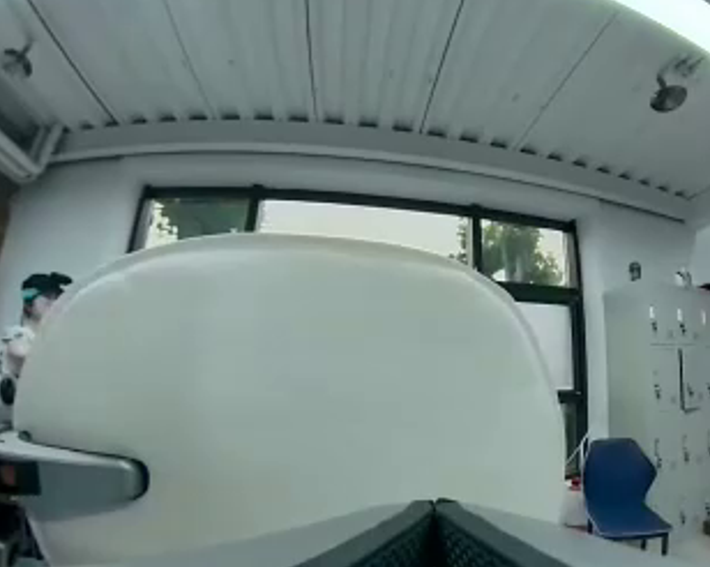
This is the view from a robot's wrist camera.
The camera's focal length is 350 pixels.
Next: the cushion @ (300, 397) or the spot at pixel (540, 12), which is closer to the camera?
The cushion @ (300, 397) is in front.

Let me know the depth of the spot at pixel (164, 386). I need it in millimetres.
223 mm or so.

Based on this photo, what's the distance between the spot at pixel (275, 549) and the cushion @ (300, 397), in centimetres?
Around 16.7 cm, point to point.

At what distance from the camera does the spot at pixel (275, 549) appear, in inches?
Looks like 2.7 in.

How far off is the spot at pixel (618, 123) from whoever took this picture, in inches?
Roughly 73.4 in.

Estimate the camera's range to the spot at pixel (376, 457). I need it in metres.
It's about 0.228 m away.

